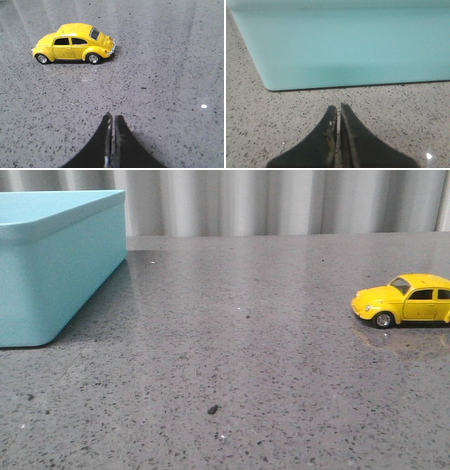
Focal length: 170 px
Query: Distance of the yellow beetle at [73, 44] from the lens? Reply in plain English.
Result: Relative to the camera, the yellow beetle at [73, 44] sits at a depth of 8.3 in.
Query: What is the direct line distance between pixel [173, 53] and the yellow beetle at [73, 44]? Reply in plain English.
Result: Measured point to point, pixel [173, 53] and the yellow beetle at [73, 44] are 5.0 in apart.
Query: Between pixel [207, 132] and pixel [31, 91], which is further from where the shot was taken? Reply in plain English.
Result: Between pixel [31, 91] and pixel [207, 132], the more distant from the lens is pixel [31, 91].
